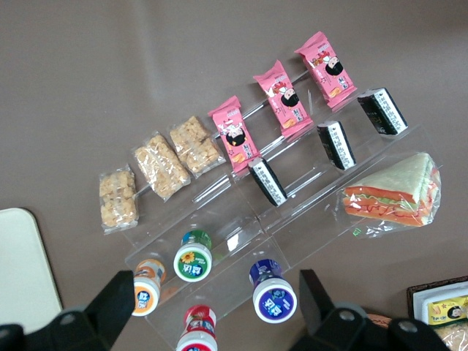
Move the jaws to point at the sandwich near (400, 194): how far each way?
Answer:
0.205 m right; 0.008 m up
How far in front of the tool tip does the sandwich near (400, 194) sit along the gripper's axis, ignoring sideways offset?
Answer:
0.186 m
